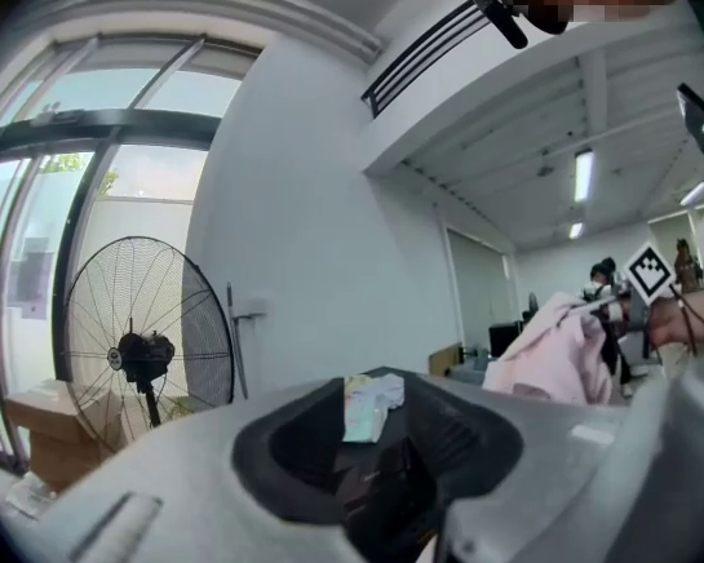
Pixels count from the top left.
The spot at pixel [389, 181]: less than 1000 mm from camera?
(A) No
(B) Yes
(A)
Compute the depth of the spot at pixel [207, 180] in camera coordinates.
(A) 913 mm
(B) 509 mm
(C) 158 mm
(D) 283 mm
(A)
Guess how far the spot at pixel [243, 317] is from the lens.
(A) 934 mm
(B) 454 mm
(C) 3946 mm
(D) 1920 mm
(A)
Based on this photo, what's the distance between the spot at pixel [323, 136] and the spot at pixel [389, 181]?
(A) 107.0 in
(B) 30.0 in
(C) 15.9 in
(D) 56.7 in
(B)
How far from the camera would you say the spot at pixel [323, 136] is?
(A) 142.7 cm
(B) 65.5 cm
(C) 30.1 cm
(A)
